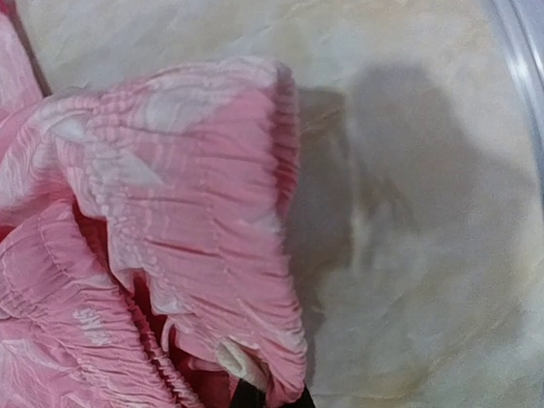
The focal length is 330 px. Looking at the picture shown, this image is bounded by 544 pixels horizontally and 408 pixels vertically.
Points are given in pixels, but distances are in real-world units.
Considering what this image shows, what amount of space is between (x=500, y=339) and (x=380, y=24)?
0.150 m

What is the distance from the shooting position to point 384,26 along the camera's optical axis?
0.352 feet

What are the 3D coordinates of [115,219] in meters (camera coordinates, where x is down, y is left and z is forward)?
(0.005, 0.046, 0.090)

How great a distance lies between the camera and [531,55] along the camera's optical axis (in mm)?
101

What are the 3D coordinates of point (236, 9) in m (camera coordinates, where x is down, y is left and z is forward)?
(-0.075, 0.014, 0.111)

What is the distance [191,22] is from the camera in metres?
0.114

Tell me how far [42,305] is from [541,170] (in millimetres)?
217

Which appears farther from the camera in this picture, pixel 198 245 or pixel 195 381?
pixel 195 381

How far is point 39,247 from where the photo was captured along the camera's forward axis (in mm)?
101

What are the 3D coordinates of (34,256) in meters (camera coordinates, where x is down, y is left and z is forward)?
(0.020, 0.090, 0.101)

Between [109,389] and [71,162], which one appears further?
[109,389]

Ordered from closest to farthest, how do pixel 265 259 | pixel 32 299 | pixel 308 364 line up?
1. pixel 265 259
2. pixel 32 299
3. pixel 308 364

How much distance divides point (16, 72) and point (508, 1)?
0.223m

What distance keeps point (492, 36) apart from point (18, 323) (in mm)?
241

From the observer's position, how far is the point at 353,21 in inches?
4.26

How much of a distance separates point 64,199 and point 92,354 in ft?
0.203

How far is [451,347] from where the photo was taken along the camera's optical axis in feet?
0.412

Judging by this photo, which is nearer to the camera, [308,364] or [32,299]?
[32,299]

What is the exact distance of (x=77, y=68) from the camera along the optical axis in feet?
0.396

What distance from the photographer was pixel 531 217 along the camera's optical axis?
11.3 centimetres

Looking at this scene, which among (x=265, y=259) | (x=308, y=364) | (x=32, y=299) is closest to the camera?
(x=265, y=259)

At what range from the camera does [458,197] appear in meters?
0.115

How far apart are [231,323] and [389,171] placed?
0.077 metres
